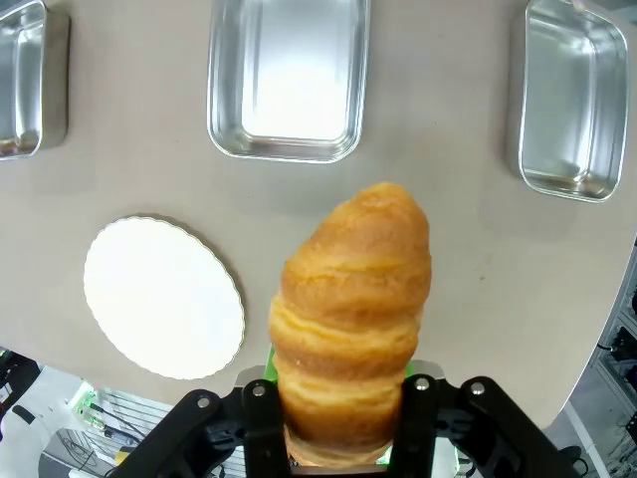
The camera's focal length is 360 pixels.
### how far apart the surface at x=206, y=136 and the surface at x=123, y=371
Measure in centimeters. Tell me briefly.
I'd say 37.1 cm.

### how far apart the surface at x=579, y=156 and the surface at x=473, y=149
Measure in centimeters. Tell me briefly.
Around 13.1 cm.

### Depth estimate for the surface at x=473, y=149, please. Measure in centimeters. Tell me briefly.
It's 32.0 cm away.

